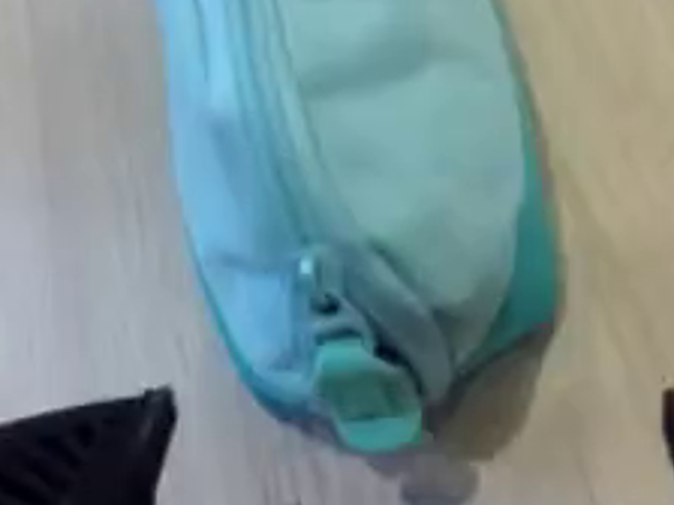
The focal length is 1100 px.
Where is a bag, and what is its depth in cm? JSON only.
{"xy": [335, 64], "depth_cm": 20.9}
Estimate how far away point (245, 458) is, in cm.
26.8
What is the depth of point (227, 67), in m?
0.198
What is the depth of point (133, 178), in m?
0.311
